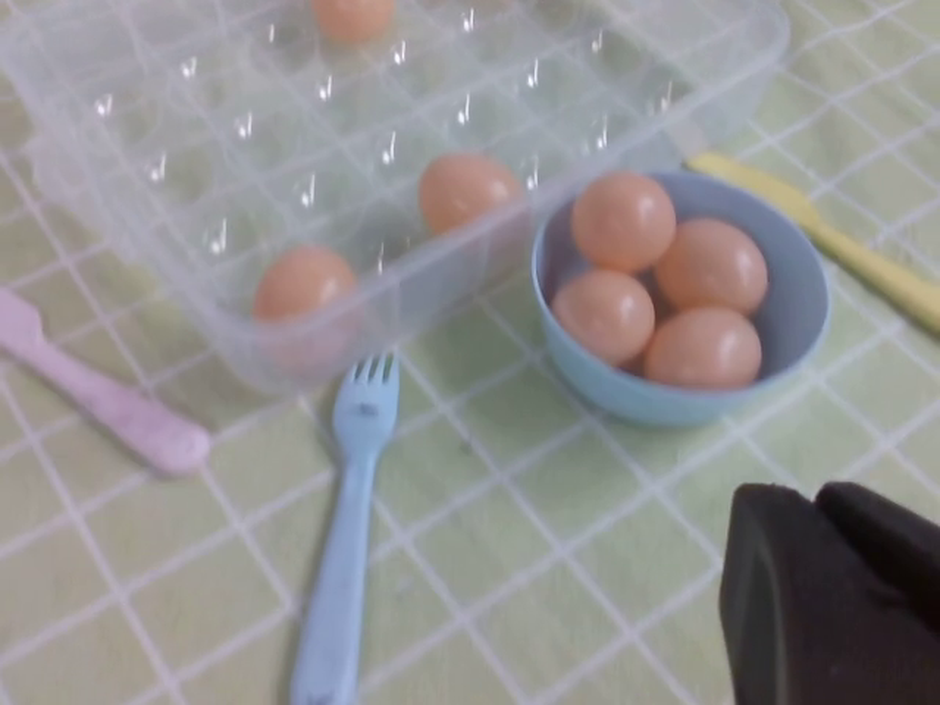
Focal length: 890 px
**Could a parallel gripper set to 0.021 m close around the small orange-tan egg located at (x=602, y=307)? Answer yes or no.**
no

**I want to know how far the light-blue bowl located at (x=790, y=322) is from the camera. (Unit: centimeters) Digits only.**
36.2

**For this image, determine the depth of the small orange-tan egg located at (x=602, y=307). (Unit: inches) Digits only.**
13.6

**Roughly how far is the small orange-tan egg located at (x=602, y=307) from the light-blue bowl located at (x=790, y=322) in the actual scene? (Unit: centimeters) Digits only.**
7.9

